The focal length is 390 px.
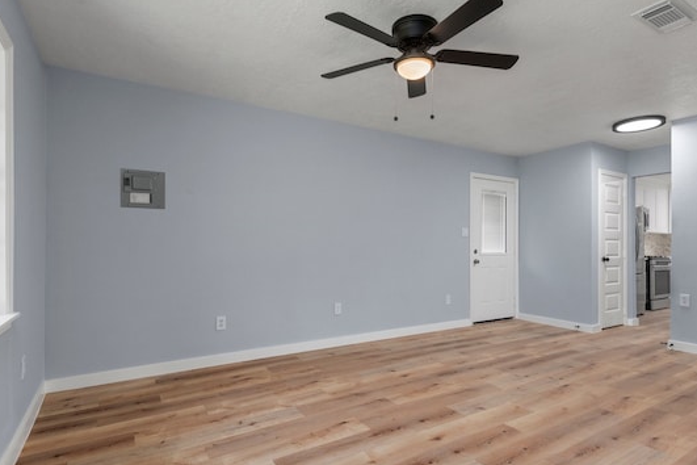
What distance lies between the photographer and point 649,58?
285 cm

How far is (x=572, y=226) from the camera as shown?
5.30m

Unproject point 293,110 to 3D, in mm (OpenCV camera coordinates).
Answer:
(-564, -1250, 4100)

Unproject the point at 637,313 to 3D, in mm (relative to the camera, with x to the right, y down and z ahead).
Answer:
(4642, 1300, 6106)

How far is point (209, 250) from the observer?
366 cm

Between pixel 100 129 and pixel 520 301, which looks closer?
pixel 100 129

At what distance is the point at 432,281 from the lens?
5131 millimetres

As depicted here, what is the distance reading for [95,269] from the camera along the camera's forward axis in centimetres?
321

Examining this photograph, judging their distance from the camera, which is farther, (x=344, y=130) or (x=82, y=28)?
(x=344, y=130)

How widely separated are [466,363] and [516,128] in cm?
276

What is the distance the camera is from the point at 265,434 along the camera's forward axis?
92.1 inches

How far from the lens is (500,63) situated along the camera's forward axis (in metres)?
2.34

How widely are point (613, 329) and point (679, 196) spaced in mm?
2010

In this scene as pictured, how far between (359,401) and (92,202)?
8.60ft

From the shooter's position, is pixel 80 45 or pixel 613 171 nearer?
pixel 80 45

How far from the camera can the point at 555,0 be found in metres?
2.21

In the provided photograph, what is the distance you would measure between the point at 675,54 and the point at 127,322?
4677mm

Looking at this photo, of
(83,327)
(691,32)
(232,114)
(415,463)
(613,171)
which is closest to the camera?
(415,463)

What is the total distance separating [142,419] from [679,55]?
14.7ft

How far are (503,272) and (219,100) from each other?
4.56 m

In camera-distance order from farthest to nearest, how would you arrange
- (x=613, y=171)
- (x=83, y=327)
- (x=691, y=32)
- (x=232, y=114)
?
(x=613, y=171) → (x=232, y=114) → (x=83, y=327) → (x=691, y=32)

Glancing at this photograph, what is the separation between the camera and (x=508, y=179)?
19.6ft

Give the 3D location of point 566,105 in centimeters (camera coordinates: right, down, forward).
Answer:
(215, -125, 383)
